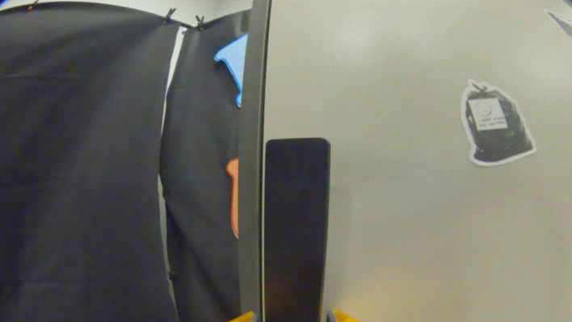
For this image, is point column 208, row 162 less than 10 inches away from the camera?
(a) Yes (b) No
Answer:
b
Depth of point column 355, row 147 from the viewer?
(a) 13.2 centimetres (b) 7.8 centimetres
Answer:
a
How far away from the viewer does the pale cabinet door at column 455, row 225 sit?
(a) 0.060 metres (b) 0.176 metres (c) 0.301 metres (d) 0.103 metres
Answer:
d
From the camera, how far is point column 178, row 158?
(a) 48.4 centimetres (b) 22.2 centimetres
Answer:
a
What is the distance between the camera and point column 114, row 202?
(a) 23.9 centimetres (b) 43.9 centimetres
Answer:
b
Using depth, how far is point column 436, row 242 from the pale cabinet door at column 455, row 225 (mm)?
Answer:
14 millimetres
